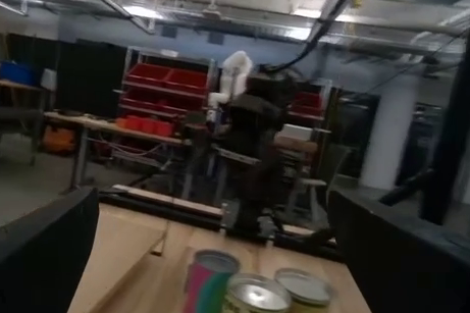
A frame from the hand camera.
**Question:** Tell the distance of the fingers tips to the can at (257,299).
**Answer:** 10.6 inches

